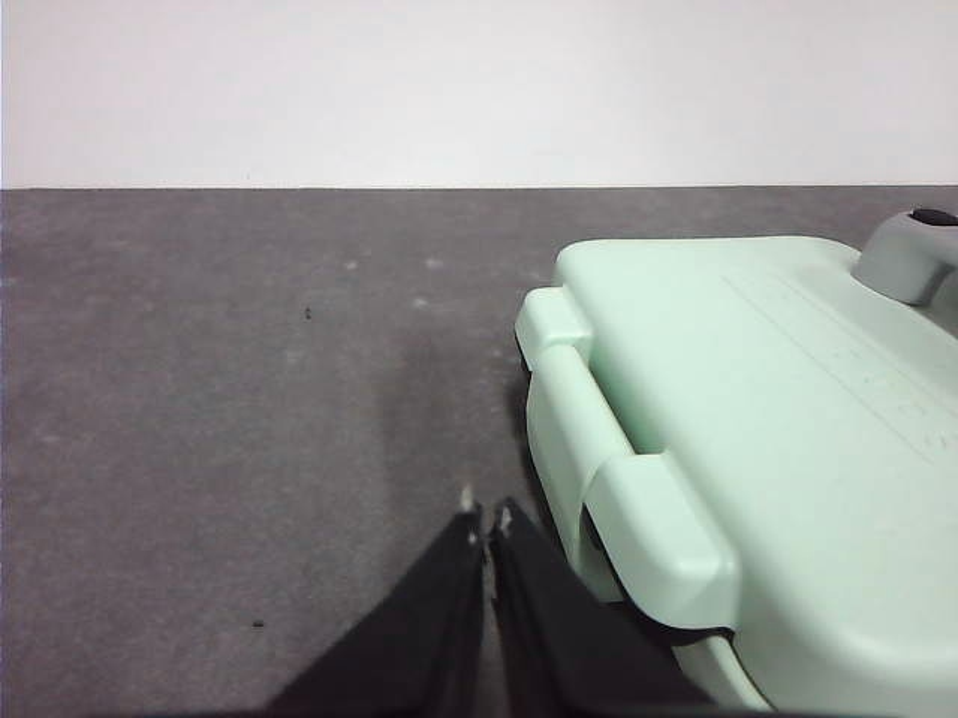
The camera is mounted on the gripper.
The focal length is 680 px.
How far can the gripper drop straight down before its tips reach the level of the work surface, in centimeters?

12.2 centimetres.

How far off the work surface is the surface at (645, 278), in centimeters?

8.8 centimetres.

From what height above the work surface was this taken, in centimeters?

21.3 centimetres.

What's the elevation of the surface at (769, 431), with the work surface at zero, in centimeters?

8.9 centimetres.

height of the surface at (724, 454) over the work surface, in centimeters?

8.8 centimetres.

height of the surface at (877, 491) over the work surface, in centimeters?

8.9 centimetres.

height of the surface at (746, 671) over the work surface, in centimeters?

5.9 centimetres.

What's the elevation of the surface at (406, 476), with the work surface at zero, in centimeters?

0.0 centimetres.

